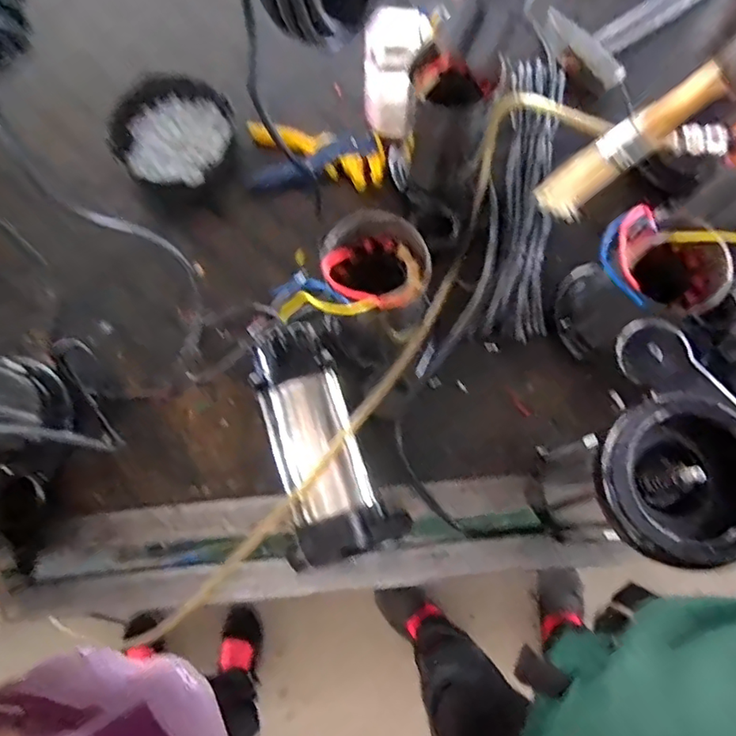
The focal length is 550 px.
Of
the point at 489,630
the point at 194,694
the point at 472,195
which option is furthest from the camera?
the point at 489,630

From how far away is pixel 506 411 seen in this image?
621mm

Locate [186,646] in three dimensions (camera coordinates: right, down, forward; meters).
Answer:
(-0.421, 0.644, 1.259)

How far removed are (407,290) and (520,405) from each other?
0.725 feet

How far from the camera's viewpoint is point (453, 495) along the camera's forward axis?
1.953 feet

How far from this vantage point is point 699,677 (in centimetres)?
29.8

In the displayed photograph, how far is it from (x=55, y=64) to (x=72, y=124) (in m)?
0.080

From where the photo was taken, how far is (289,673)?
122.6 cm

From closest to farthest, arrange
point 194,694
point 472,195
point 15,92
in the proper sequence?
point 472,195
point 15,92
point 194,694

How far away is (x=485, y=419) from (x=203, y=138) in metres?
0.483

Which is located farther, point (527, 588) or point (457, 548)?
point (527, 588)

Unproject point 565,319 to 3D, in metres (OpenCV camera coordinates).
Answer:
(0.218, -0.053, 0.605)

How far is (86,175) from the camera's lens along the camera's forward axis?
2.314 ft

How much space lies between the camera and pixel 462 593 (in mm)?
1297

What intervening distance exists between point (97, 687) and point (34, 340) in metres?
0.476

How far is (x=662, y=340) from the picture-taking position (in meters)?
0.397

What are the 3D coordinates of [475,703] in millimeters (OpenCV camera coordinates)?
(187, 585, 945)

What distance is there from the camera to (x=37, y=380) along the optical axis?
55.8 cm

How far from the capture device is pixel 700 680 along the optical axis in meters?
0.296

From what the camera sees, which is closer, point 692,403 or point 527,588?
point 692,403

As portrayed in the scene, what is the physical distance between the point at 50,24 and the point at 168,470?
600mm

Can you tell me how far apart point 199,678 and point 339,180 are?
0.754m

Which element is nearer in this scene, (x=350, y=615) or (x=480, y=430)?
(x=480, y=430)
